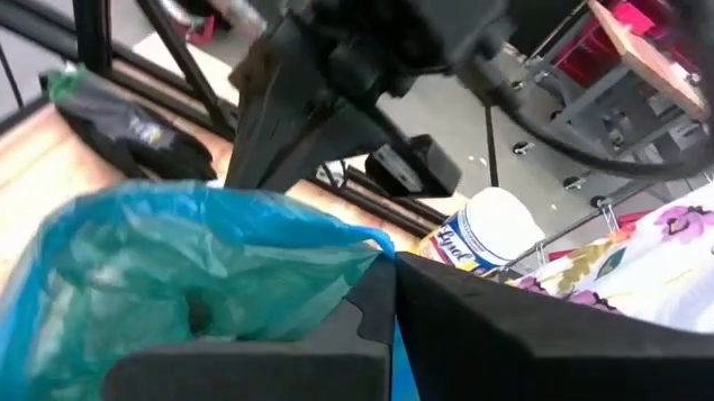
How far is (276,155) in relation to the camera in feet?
0.530

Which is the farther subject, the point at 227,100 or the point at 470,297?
the point at 227,100

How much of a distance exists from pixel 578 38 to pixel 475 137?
1773 mm

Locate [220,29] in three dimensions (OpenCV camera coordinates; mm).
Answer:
(-747, -937, 1993)

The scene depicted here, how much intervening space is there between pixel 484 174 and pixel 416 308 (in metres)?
2.615

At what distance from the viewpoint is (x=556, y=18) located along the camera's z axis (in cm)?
367.5

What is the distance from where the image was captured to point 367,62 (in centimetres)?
16.2

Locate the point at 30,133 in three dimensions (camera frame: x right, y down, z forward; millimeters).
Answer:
(-441, -91, 489)

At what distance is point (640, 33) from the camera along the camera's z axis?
9.975ft

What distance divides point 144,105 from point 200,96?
97 mm

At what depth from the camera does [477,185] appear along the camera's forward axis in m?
2.408

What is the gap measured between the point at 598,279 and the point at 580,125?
6.744 feet

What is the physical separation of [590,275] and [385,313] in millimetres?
1533

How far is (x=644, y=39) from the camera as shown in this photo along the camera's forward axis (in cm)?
301.5

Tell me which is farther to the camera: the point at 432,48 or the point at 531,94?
the point at 531,94

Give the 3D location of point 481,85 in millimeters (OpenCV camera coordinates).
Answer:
(55, -51, 161)

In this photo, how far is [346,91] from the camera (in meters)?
0.168

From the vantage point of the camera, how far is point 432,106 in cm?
274.0

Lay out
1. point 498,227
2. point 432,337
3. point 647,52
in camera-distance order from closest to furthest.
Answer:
point 432,337
point 498,227
point 647,52

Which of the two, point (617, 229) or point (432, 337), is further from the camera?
point (617, 229)

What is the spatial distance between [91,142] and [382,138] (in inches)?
19.99

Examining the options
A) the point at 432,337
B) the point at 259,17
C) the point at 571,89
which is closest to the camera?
the point at 432,337

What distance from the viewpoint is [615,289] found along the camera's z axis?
3.991 ft
